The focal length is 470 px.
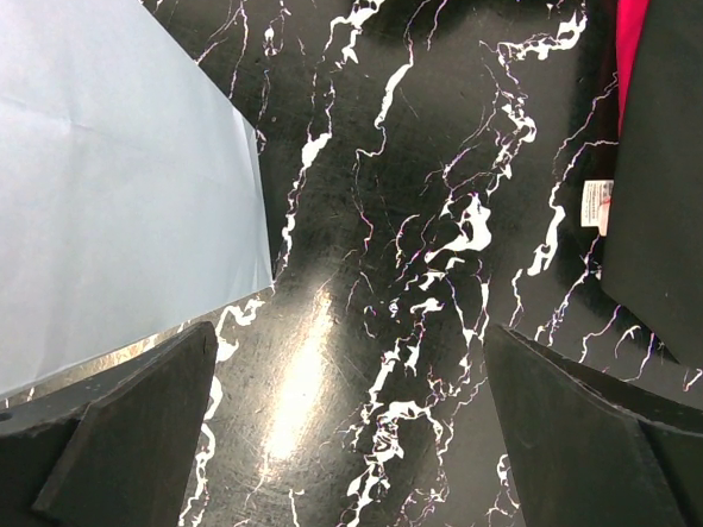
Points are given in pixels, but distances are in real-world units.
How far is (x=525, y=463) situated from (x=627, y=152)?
241 millimetres

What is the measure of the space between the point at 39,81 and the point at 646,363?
0.379 metres

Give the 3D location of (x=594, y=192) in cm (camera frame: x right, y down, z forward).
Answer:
(16.0, -4.7, 30.6)

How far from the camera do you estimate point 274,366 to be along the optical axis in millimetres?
335

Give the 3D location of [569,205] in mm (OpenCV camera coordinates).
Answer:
(153, -41, 326)

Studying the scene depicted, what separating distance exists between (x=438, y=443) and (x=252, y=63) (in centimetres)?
30.0

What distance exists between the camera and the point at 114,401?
0.086 meters

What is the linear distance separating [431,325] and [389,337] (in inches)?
1.21

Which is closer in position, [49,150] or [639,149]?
[49,150]

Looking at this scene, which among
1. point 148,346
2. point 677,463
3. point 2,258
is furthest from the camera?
point 148,346

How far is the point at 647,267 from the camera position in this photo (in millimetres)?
281

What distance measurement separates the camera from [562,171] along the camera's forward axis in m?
0.325

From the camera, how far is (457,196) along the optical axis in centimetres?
32.7

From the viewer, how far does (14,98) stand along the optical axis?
9.1 cm

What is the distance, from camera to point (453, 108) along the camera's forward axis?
32.4 cm

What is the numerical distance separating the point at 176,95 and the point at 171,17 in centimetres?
19.4

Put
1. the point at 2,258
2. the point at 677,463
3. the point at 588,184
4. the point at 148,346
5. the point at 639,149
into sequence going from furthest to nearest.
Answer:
the point at 148,346 → the point at 588,184 → the point at 639,149 → the point at 2,258 → the point at 677,463

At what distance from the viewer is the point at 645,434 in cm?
6.6

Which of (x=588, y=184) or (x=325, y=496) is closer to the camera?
(x=588, y=184)

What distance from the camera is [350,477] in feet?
1.109

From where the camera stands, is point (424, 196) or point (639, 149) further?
point (424, 196)

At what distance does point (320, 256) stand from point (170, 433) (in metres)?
0.225

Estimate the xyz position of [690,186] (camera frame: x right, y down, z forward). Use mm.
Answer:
(198, -45, 268)
